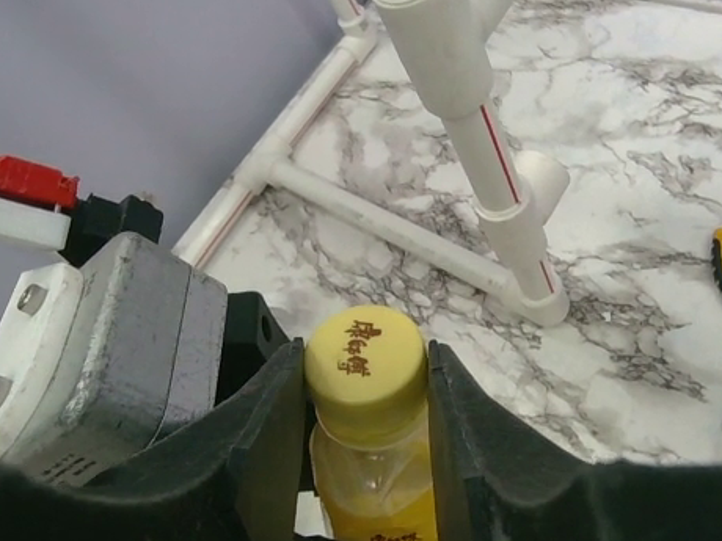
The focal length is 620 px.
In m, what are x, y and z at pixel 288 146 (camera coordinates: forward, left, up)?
(0.694, 0.081, 0.138)

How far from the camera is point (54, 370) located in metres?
0.097

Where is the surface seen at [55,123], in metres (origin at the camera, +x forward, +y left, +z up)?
(0.618, 0.298, 0.144)

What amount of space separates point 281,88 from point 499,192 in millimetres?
536

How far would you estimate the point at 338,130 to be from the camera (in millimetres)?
694

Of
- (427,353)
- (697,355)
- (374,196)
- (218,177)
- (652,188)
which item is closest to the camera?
(427,353)

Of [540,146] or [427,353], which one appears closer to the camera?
[427,353]

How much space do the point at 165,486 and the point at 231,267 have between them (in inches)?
24.06

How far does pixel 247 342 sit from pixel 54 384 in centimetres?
7.8

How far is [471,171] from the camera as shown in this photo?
0.314 meters

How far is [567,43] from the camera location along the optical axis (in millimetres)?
607

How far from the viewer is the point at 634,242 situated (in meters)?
0.481

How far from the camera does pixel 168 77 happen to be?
0.682 meters

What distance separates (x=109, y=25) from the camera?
2.024 feet

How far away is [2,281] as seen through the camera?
0.644m

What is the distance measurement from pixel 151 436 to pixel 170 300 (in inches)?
1.00

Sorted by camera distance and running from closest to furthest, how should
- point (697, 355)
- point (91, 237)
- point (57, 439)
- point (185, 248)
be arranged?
1. point (57, 439)
2. point (91, 237)
3. point (697, 355)
4. point (185, 248)

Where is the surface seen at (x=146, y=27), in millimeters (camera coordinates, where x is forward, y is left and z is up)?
(643, 219, 249)

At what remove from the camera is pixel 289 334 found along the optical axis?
59.2cm

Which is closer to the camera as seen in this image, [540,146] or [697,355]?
[697,355]

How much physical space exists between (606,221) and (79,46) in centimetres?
51.6

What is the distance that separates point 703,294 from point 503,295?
0.484 ft

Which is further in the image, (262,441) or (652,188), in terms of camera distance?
(652,188)
